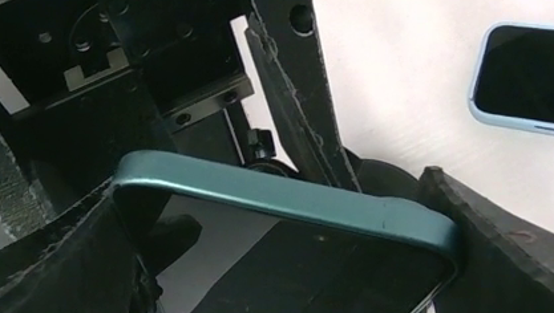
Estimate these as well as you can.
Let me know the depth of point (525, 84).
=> 14.9 in, roughly.
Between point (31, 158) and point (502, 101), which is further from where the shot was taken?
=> The farther one is point (502, 101).
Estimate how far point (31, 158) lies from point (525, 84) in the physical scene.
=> I get 12.7 in.
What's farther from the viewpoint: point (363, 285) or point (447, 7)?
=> I'd go with point (447, 7).
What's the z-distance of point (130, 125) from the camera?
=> It's roughly 7.7 in from the lens.
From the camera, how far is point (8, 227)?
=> Roughly 6.4 in from the viewpoint.
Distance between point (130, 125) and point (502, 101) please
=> About 10.8 in apart.
